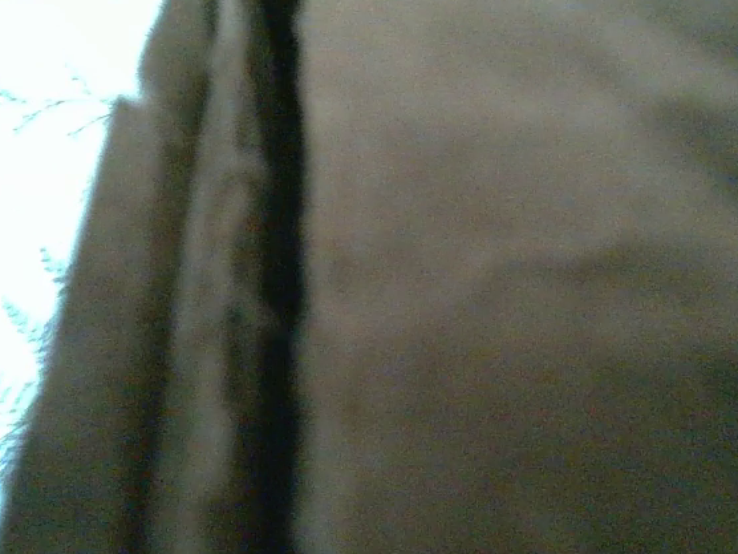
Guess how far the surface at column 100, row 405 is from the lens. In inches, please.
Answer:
5.9 in
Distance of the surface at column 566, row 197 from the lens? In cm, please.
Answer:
15.3 cm
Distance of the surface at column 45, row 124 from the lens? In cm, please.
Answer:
17.8 cm
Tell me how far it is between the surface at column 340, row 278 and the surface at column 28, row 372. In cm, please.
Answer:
10.7 cm
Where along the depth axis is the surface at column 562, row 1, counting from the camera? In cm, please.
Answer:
18.1 cm
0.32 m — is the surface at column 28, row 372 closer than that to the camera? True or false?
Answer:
true
